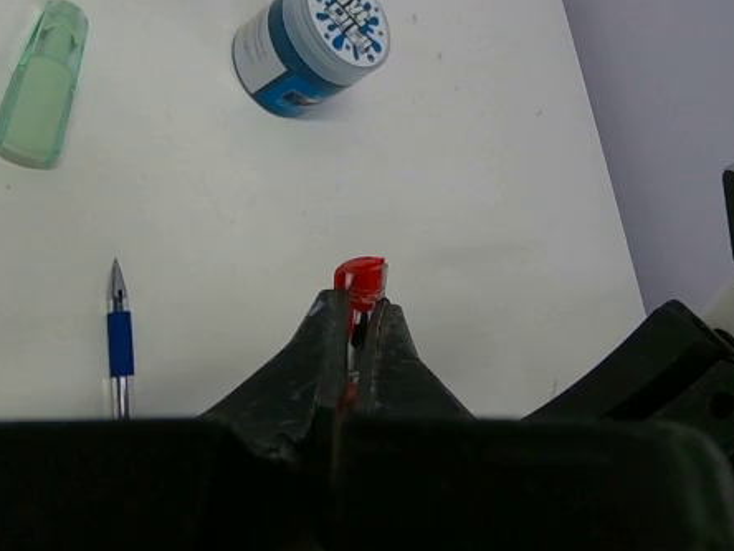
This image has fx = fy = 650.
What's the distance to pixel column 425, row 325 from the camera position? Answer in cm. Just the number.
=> 44.8
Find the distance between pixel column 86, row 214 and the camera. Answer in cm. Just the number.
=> 30.2
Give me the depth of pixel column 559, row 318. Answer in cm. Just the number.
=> 57.2
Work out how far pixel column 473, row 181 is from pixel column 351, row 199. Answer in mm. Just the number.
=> 143
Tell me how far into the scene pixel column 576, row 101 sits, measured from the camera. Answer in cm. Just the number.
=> 69.1
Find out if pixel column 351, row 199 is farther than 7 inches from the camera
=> Yes
